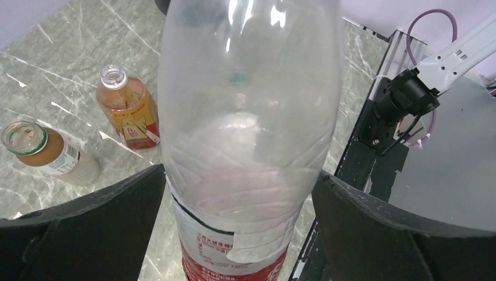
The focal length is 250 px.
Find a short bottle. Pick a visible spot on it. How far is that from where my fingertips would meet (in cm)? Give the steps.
Where the fingertips would meet: pixel (236, 171), depth ≈ 14.9 cm
Short bottle: pixel (44, 150), depth ≈ 30.6 cm
Ahead = object depth - fingertip depth = 30.6 - 14.9 = 15.7 cm
Right of the fingertips ≈ -24.3 cm
Down from the fingertips ≈ -0.7 cm
Distance = √(ahead² + right² + down²) = √(15.7² + (-24.3)² + (-0.7)²) = 28.9 cm
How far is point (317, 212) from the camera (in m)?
0.133
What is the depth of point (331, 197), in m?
0.111
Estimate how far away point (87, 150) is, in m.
0.457
